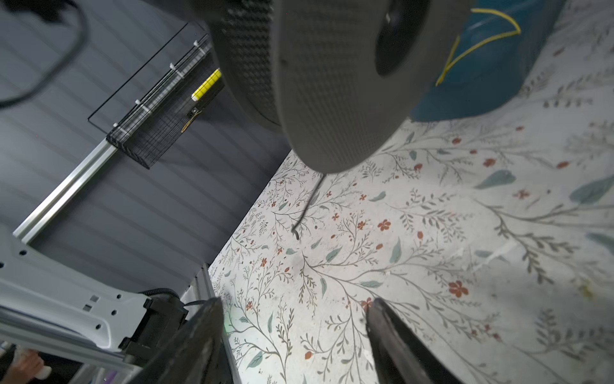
If you stretched a string from the spot at pixel 444,307 straight to the spot at pixel 232,144, how long would it be? Close to 0.636 m.
Depth of the spot at pixel 301,180 from the viewer? Approximately 0.538 m.
Could you estimate how far the spot at pixel 350,187 is from the camera? About 0.382 m from the camera.
For this image, is the camera closer to the spot at pixel 198,148 or not, when compared with the spot at pixel 422,205? No
Please report the distance between the lens and the spot at pixel 490,195. Looks like 0.216 m.
Where along the depth axis is the spot at pixel 444,307, counting from the camera? About 0.190 m.
If you stretched a string from the spot at pixel 422,205 straight to the spot at pixel 350,187, how long would it be? They're about 0.134 m apart.
